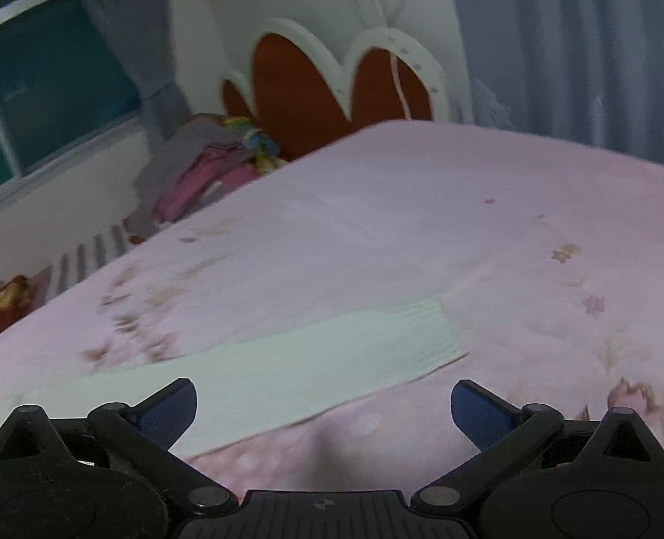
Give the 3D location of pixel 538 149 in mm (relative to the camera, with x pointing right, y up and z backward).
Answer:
(302, 179, -500)

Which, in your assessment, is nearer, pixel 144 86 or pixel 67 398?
pixel 67 398

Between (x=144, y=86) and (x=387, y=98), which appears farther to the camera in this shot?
(x=144, y=86)

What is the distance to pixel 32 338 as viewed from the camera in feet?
1.45

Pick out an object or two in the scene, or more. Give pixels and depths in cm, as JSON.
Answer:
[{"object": "bedspread", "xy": [429, 218], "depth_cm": 41.9}]

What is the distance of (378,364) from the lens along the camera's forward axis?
0.884 feet

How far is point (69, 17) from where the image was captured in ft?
4.26

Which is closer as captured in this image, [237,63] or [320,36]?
[320,36]

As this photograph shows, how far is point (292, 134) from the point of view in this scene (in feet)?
4.62

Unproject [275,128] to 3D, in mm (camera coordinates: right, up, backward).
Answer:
(-225, 566, -1498)

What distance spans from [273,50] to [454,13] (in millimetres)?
739

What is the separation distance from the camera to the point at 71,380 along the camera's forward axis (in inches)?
13.59

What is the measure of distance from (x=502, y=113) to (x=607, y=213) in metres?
0.39

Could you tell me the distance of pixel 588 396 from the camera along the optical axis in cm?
19.3

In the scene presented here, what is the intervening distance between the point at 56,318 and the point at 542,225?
627mm

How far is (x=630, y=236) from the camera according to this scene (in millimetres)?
296

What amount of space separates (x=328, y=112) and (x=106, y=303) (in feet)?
3.06

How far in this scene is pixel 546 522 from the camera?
0.144 ft
